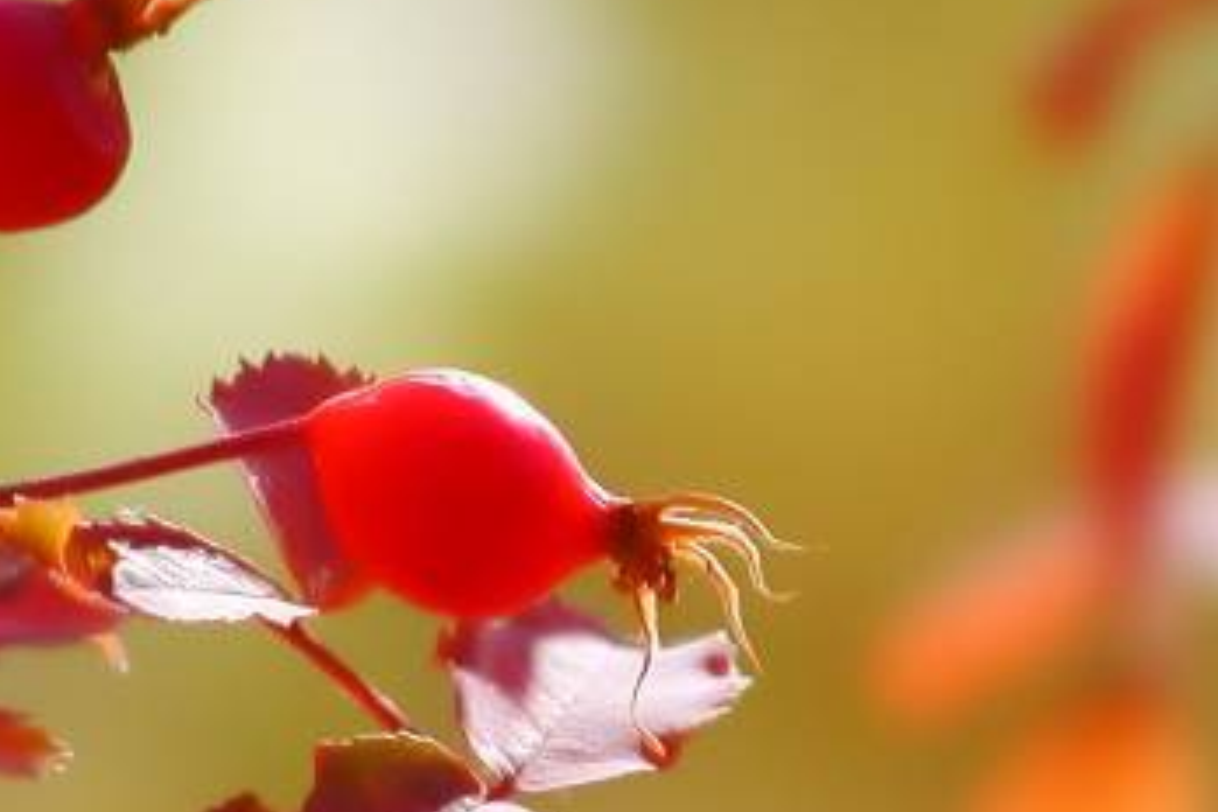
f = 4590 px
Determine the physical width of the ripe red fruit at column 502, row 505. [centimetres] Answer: 1.0 centimetres.
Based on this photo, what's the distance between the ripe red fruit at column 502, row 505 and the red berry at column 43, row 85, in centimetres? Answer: 2.9 centimetres.
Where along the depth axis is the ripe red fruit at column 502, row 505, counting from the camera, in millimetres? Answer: 206 millimetres.
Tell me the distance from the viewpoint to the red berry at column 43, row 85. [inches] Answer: 8.3 inches.
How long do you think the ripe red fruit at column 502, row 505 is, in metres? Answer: 0.021 metres.
